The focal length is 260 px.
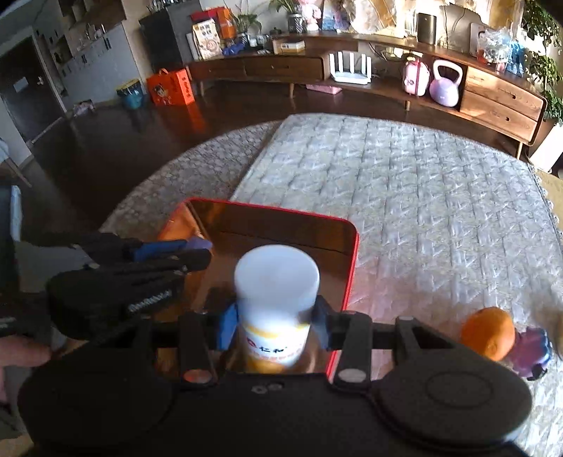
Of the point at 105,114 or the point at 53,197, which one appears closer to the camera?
the point at 53,197

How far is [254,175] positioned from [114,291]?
0.287 m

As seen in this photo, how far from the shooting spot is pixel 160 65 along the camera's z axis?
1.772 meters

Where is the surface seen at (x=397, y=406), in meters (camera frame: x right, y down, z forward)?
(0.026, 0.035, 0.043)

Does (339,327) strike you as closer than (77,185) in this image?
Yes

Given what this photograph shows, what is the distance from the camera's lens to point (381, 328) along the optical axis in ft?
0.290

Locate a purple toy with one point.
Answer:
[531,352]

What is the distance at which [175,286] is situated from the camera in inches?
5.69

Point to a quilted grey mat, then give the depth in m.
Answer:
(422, 197), 0.304 m

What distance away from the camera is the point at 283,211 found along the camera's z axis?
0.234 m

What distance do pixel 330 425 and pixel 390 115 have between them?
5.412 feet

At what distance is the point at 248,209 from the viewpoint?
0.250m

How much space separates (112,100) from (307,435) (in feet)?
11.988

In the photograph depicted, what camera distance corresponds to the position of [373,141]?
38.1 centimetres

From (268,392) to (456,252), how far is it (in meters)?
0.286

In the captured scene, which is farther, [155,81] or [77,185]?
[155,81]

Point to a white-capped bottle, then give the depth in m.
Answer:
(276, 281), 0.115 m

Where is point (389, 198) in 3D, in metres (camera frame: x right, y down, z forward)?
(0.144, -0.054, 0.310)

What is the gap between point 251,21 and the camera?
57.57 inches

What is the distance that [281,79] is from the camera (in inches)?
58.67
